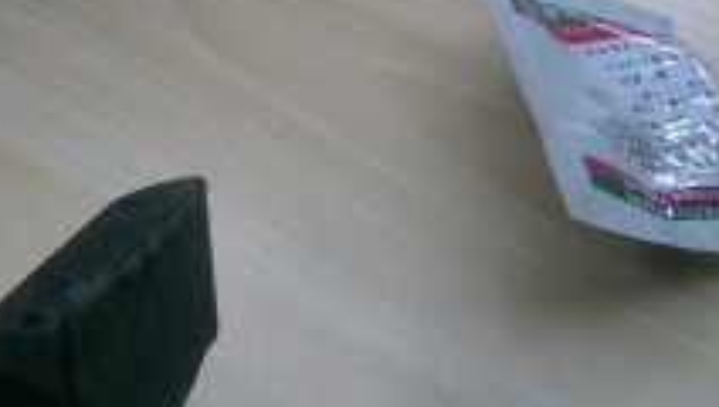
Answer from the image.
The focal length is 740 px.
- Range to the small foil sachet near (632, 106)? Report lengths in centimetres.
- Roughly 16.5 centimetres.
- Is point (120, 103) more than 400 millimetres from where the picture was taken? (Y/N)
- N.
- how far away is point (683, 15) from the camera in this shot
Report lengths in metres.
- Roughly 0.200 metres.
